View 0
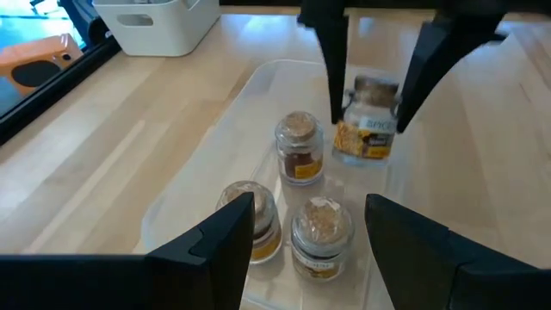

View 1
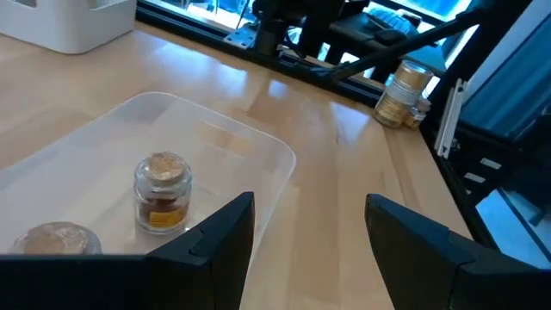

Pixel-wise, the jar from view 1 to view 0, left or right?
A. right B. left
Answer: A
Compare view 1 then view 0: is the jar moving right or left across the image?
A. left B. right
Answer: B
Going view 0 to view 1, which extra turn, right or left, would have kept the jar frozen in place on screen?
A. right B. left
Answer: B
